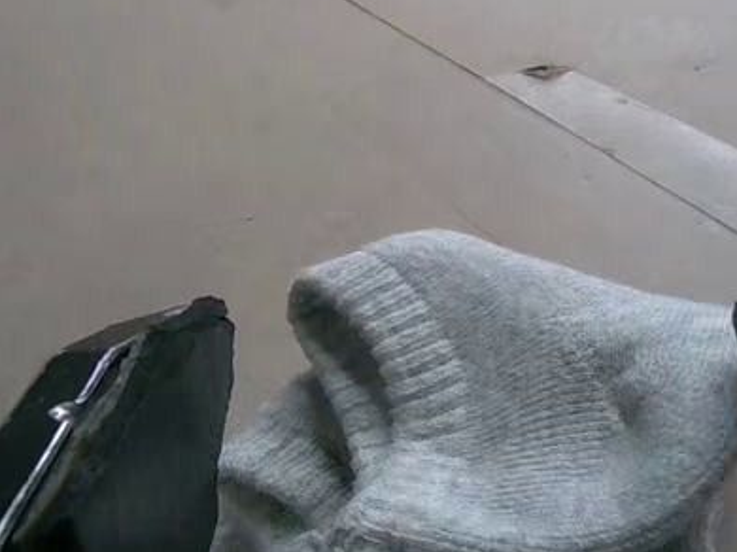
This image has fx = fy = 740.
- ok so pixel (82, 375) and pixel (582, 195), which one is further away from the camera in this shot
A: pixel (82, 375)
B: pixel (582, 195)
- B
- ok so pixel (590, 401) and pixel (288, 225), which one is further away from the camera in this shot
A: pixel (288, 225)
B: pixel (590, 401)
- A
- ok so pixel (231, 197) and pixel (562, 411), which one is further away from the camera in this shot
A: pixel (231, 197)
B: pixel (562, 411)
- A
